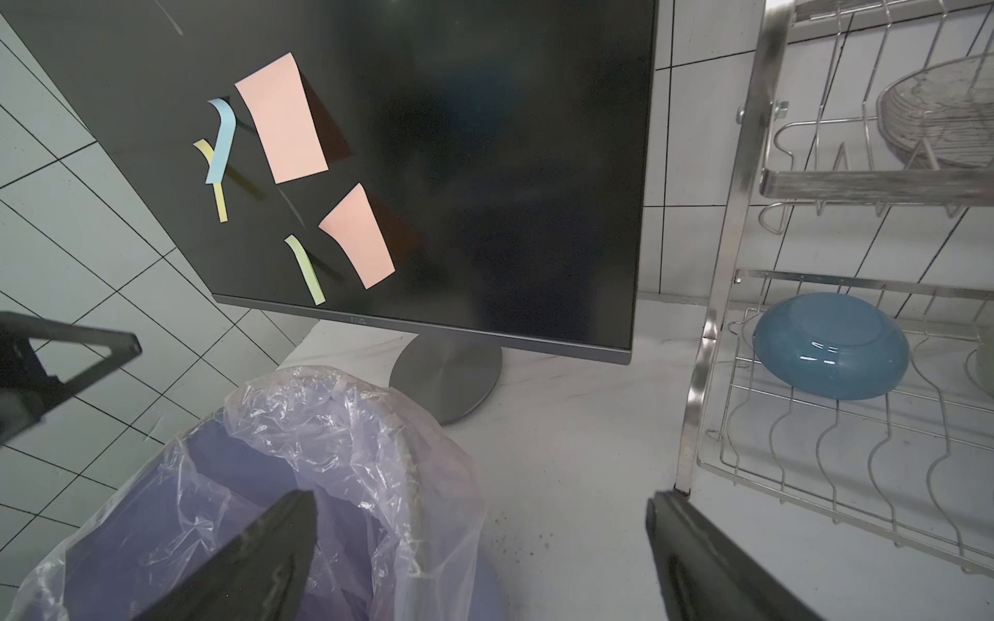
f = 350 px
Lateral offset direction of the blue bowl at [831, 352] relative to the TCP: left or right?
right
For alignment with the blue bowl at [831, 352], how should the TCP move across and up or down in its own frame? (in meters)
0.329 m to the right, 0.092 m down
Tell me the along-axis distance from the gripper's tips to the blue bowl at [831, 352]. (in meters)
0.220 m
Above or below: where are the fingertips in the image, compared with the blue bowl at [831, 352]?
below
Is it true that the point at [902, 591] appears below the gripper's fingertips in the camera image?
yes
